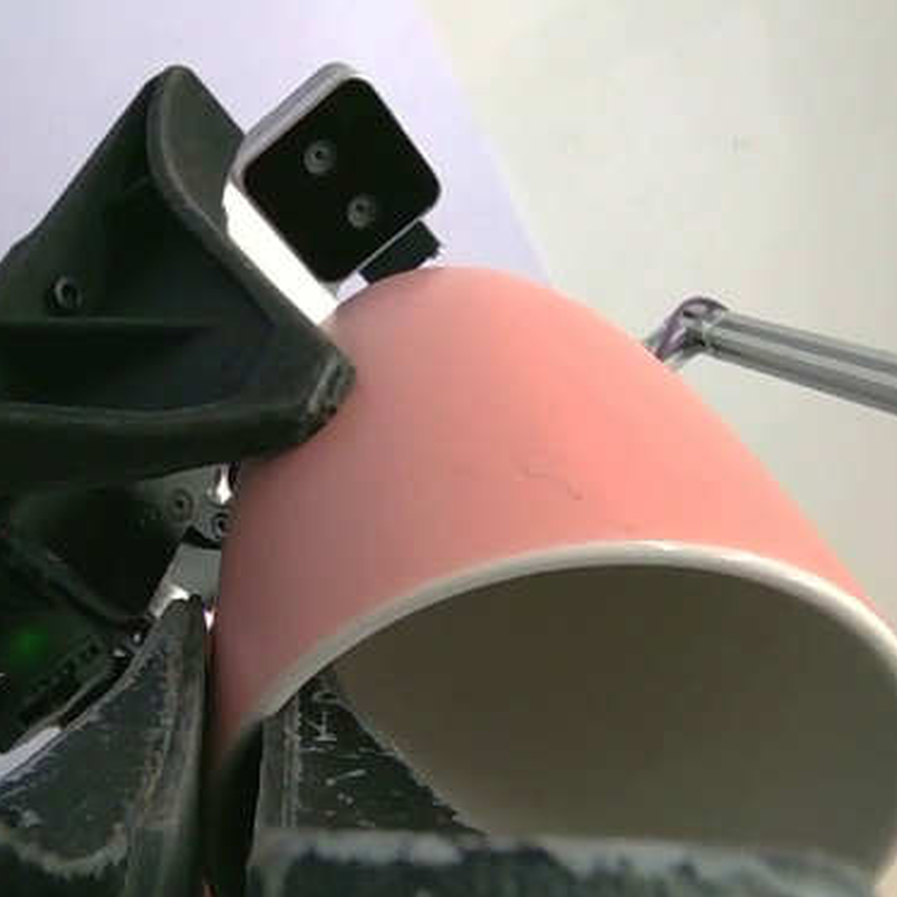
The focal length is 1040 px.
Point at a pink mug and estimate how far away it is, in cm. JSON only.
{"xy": [527, 547], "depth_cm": 9.8}
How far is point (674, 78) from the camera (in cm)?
100.4
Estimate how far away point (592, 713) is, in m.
0.164
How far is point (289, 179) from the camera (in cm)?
26.8
